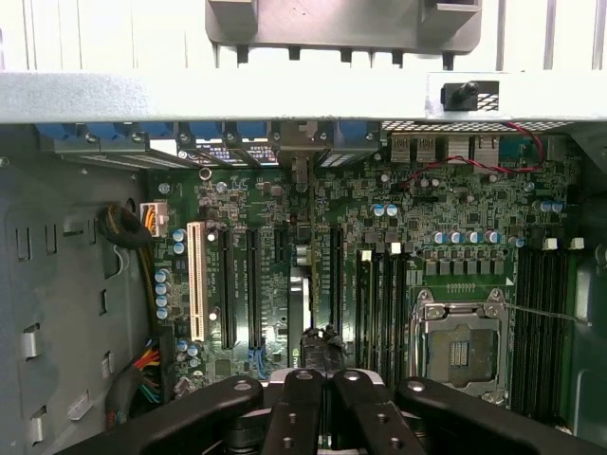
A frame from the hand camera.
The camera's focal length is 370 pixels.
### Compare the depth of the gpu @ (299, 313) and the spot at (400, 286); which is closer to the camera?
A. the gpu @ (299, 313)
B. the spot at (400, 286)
A.

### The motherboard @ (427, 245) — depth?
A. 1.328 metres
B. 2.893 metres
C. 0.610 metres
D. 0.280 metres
D.

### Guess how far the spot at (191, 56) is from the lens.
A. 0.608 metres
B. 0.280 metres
B.

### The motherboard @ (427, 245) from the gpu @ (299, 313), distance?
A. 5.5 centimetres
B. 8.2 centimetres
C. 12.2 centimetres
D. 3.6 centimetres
C.

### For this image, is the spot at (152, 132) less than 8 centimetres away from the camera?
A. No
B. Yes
A.

